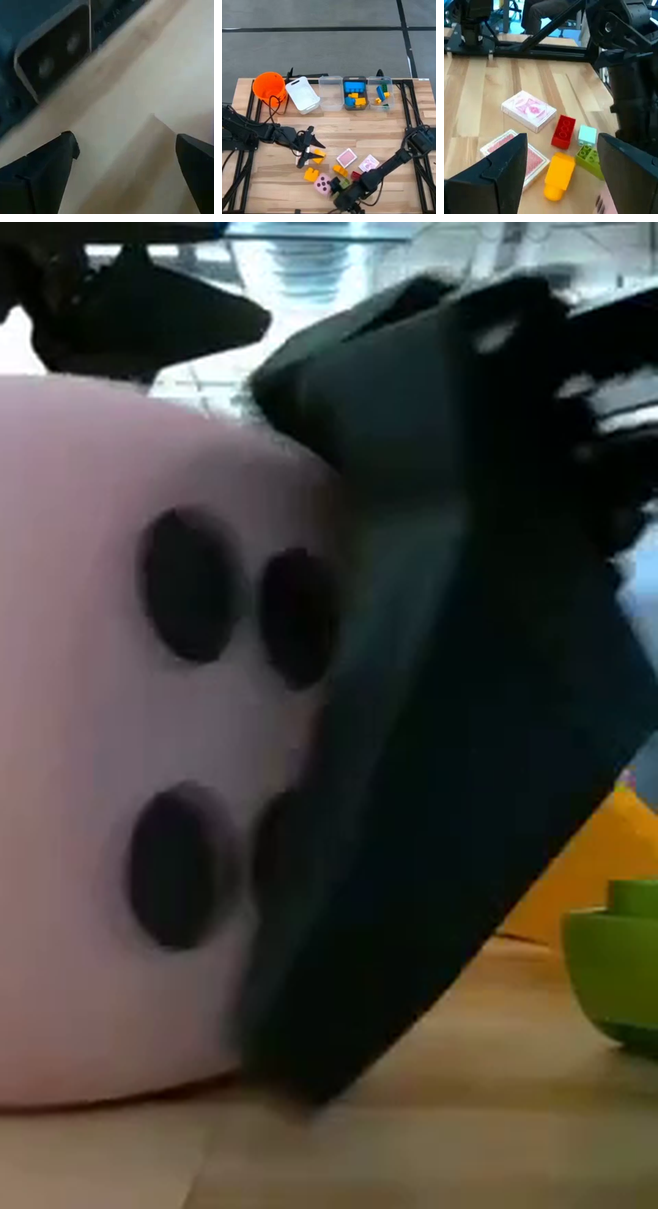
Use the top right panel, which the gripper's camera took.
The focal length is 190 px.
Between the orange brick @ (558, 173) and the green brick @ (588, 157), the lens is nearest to the orange brick.
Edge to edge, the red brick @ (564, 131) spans thirty-two millimetres.
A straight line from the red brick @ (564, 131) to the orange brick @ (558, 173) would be one hundred two millimetres long.
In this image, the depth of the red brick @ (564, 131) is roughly three hundred fifty millimetres.
